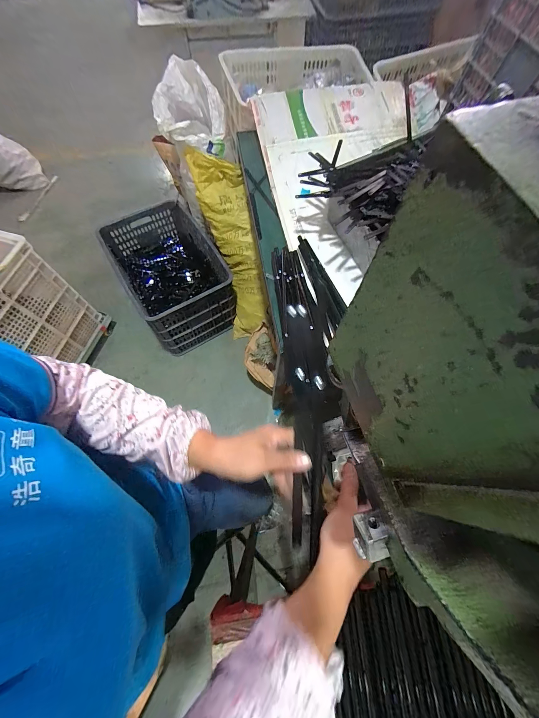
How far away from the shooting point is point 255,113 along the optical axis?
1.188 meters

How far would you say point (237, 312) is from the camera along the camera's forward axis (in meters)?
1.449

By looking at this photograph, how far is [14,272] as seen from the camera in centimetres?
98.5

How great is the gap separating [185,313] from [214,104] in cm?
132.6

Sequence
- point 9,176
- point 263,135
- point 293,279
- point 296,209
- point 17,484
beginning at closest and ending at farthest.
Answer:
point 17,484 → point 293,279 → point 296,209 → point 263,135 → point 9,176

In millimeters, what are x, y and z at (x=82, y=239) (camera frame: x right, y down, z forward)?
(-1489, -957, 2119)

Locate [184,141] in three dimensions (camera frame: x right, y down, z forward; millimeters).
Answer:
(-456, -1170, 1426)

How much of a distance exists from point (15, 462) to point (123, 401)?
0.150m

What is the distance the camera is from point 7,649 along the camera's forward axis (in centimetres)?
15.0

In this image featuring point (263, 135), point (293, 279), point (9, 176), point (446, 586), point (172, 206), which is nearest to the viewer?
point (446, 586)

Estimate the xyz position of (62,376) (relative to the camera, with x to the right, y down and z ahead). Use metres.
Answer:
(-0.237, 0.020, 0.305)

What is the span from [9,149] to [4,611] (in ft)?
9.155

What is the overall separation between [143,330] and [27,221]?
1359 mm

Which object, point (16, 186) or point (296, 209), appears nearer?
point (296, 209)

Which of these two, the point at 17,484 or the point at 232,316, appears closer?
the point at 17,484

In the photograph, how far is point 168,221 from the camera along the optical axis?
5.209 ft

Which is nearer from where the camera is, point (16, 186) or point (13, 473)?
point (13, 473)

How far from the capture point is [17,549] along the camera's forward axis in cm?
16.8

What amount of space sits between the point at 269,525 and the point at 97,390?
3.351 feet

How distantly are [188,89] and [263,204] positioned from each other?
1448 millimetres

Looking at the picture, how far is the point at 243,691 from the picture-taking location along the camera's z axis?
0.227 meters

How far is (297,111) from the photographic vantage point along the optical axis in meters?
1.057

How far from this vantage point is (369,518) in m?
0.175
